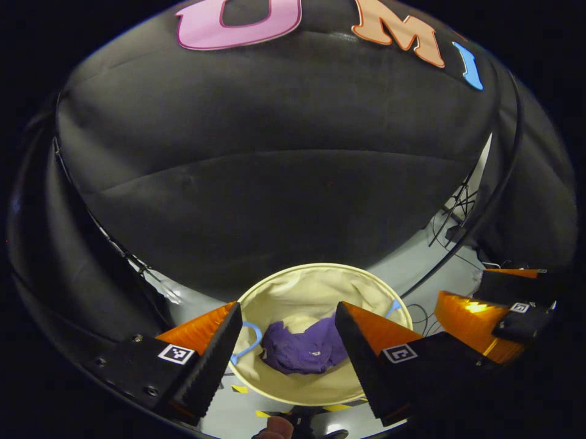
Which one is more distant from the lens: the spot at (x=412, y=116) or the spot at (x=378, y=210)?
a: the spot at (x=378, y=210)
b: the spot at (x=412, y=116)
a
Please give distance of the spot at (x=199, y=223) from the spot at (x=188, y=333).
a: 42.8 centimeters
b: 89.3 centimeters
a
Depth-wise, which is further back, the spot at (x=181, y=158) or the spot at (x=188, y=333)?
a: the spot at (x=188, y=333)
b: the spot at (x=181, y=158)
b
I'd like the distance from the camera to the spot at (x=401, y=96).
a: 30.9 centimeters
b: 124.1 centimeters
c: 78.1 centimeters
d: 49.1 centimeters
a
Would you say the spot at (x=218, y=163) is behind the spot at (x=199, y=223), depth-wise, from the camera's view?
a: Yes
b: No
b
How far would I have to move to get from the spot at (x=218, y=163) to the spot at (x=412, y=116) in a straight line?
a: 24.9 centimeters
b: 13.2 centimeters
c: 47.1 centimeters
c
